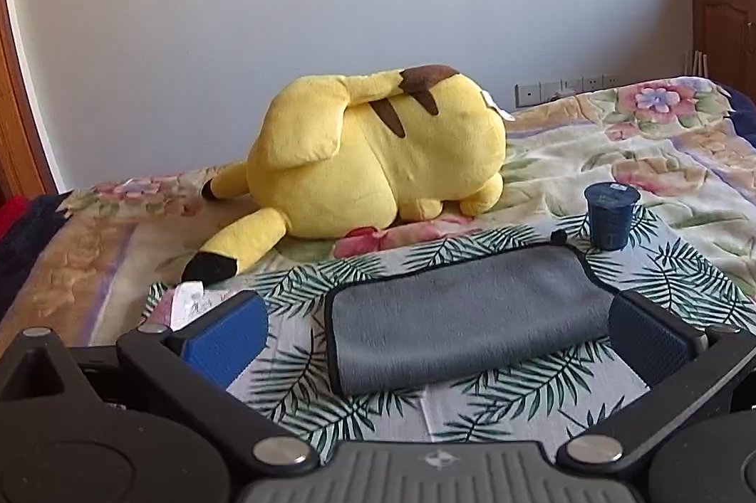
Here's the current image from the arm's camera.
**In photo terms, if a rope tied to the dark blue cup is pulled leftwards, does the dark blue cup move away from the centre or toward the centre?**
toward the centre

**If this photo were printed across a two-page spread, which page would the dark blue cup be on, right or left?**
right

